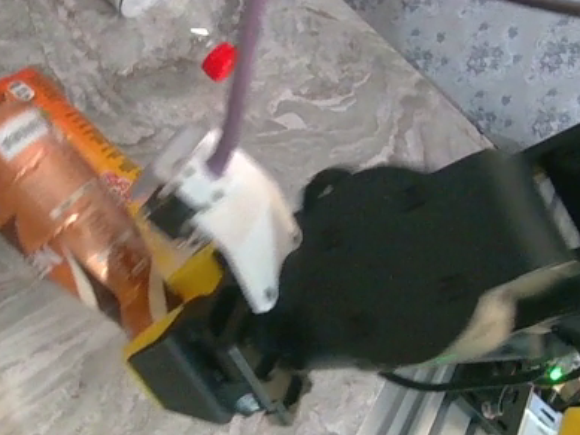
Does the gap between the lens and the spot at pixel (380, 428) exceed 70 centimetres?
no

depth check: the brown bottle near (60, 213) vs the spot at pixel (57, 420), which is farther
the spot at pixel (57, 420)

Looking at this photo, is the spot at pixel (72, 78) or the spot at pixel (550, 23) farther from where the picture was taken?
the spot at pixel (550, 23)

